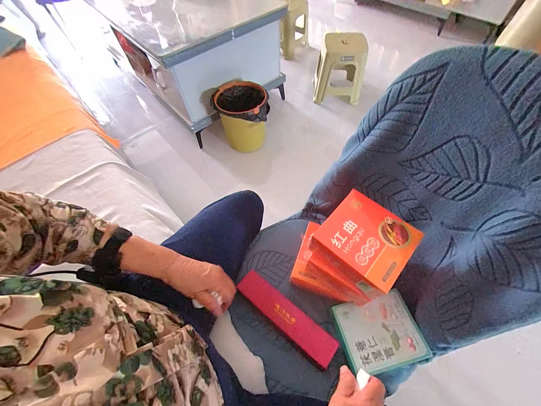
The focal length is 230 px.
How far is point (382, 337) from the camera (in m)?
0.41
